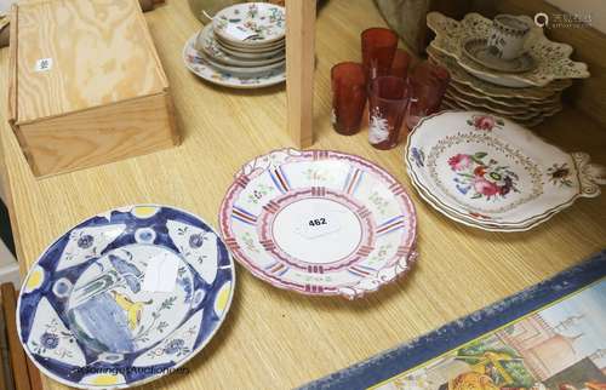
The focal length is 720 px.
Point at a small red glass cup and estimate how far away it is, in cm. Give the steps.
Pixel: (387, 110)
Endpoints: (382, 149), (390, 76)
Size in the image = sqrt((390 - 382)^2 + (149 - 76)^2) = 73 px
True size: about 9.6 cm
Distance from the camera = focal length * true size / size in the image = 720 * 9.6 / 73 = 94.7 cm
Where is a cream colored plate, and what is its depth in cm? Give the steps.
Pixel: (533, 46)
Endpoints: (428, 26), (588, 75)
Size in the image = sqrt((588 - 428)^2 + (75 - 26)^2) = 167 px
True size: about 23.2 cm
Distance from the camera = focal length * true size / size in the image = 720 * 23.2 / 167 = 100.0 cm
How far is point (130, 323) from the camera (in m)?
0.779
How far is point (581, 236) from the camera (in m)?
0.869
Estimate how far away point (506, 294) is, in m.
0.814
